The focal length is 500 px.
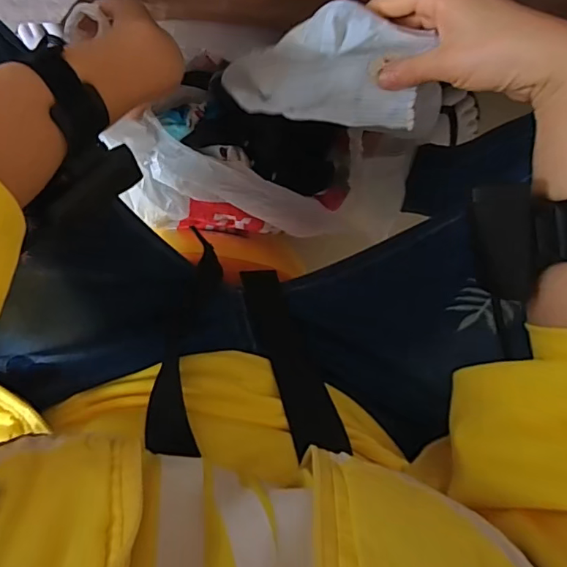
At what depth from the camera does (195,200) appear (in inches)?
21.40

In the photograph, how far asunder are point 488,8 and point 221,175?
288 mm

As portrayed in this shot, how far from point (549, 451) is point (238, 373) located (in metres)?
0.17

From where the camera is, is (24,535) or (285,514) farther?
(285,514)

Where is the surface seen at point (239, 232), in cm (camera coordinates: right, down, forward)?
(-6.0, -6.9, 63.1)

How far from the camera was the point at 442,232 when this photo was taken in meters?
0.43

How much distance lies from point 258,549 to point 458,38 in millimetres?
295

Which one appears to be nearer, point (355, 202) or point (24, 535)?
point (24, 535)

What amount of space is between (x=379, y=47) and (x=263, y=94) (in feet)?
0.41

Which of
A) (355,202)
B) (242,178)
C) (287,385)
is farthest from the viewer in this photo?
(355,202)

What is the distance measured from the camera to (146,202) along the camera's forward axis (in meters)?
0.54

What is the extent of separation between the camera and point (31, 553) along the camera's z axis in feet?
0.58

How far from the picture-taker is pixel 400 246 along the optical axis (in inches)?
17.34

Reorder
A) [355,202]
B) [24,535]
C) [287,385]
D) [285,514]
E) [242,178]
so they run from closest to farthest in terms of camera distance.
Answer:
[24,535] → [285,514] → [287,385] → [242,178] → [355,202]

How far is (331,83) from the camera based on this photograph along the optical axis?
0.37m

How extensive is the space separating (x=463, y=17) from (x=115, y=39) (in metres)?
0.22

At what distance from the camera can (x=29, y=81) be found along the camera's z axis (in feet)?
0.81

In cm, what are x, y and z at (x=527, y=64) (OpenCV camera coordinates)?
(13.7, -12.9, 29.7)

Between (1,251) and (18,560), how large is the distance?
0.14 meters

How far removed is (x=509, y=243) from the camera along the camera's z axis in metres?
0.32

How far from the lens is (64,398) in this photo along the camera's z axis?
0.35 meters

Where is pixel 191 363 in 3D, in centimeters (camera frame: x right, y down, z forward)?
(-6.5, 5.0, 34.8)

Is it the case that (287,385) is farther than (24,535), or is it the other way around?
(287,385)
